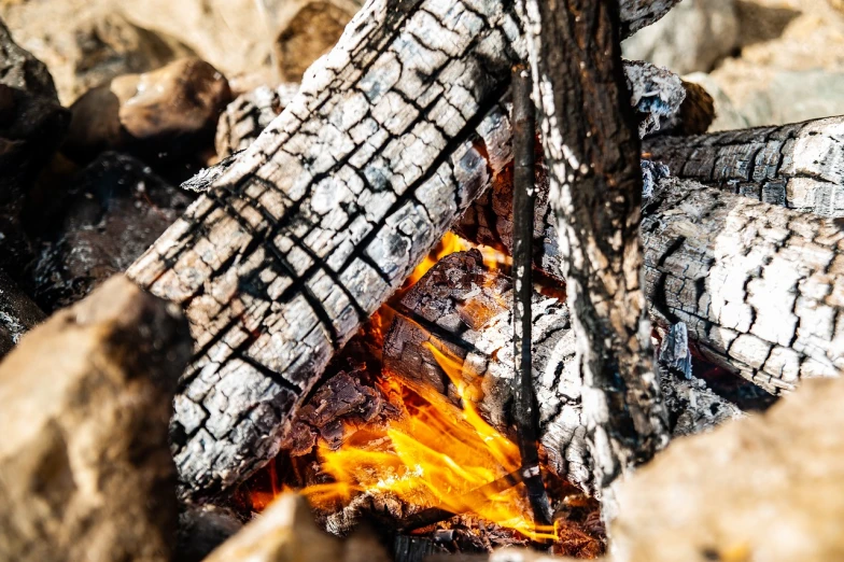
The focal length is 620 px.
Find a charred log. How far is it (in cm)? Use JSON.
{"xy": [487, 357], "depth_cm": 36.3}
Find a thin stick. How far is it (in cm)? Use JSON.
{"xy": [524, 292], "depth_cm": 33.0}
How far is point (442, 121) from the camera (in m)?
0.321
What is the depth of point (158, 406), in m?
0.230
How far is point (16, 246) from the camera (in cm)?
48.8
